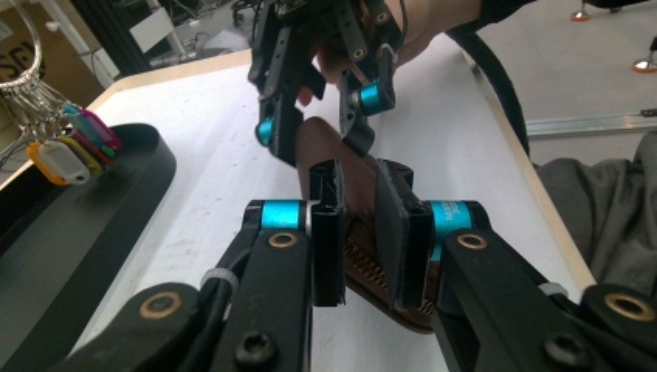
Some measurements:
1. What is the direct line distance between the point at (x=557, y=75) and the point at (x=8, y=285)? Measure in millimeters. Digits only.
1792
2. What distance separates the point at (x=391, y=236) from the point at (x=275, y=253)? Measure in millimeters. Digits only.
34
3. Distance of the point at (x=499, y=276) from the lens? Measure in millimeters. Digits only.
61
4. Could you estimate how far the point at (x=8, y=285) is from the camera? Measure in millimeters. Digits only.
257
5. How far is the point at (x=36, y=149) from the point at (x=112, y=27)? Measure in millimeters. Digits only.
1089
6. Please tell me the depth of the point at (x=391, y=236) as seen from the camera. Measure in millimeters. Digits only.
89
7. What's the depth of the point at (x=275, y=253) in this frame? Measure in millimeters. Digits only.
70
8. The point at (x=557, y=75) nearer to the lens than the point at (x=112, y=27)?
no
